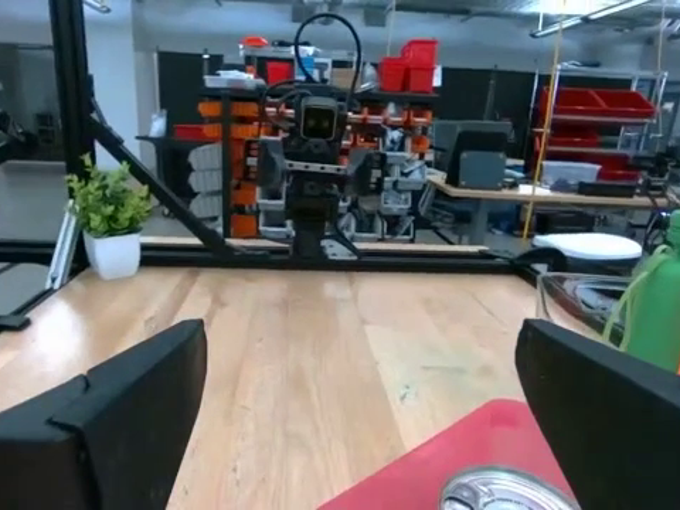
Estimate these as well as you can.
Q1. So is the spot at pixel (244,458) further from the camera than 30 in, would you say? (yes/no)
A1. no

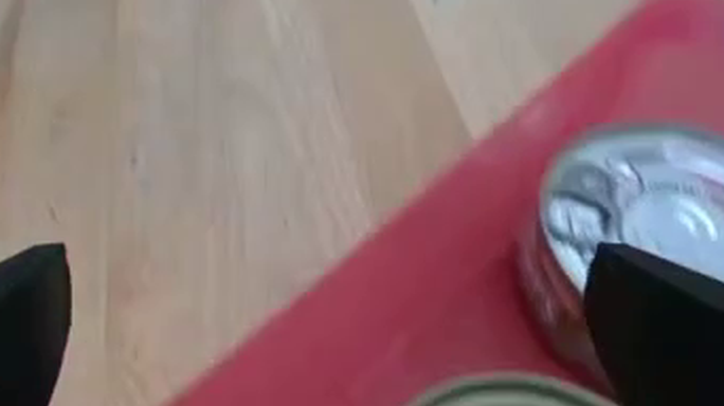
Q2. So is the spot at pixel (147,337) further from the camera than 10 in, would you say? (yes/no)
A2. no

